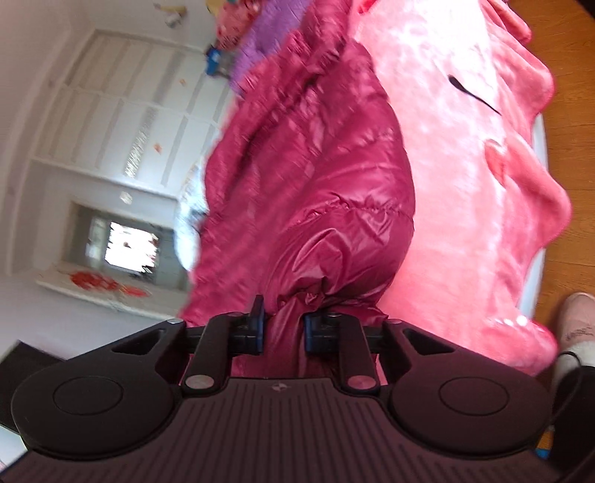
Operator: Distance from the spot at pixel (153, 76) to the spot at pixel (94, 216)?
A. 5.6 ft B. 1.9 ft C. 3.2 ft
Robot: A
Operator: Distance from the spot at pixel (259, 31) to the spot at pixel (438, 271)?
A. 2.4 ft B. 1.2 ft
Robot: A
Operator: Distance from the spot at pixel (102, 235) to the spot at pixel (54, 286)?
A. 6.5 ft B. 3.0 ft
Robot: B
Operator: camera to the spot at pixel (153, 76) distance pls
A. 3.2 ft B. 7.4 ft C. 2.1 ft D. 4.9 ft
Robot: B
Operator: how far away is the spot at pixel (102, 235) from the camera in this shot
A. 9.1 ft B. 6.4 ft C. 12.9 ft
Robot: A
